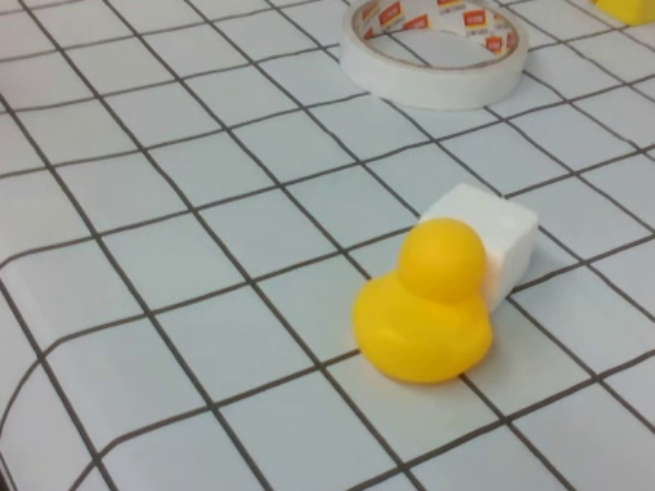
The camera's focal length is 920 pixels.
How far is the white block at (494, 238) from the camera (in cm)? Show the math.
Physical size ~ 4.0 cm
Edges: (454, 187), (523, 275)
Size in the image = sqrt((523 - 454)**2 + (275 - 187)**2) = 112 px
Depth = focal length * physical size / size in the image = 920 * 4.0 / 112 = 32.9 cm
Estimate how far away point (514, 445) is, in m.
0.28
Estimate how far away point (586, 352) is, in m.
0.32
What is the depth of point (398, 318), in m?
0.29
